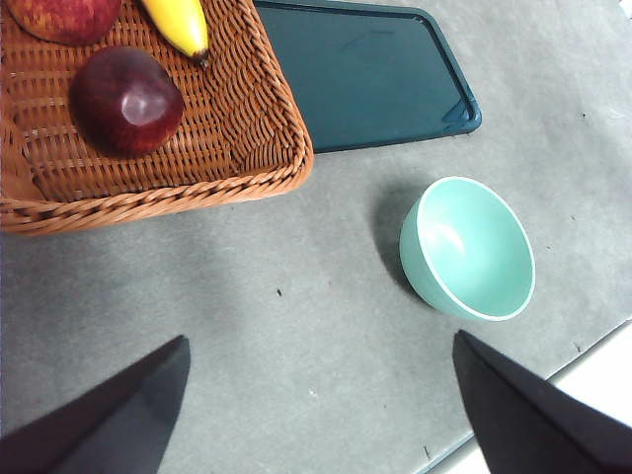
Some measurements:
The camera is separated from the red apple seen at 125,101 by 24.8 cm.
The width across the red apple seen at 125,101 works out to 6.4 cm.
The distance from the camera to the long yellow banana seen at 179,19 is 31.4 cm.
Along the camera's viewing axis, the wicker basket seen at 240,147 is 33.1 cm out.
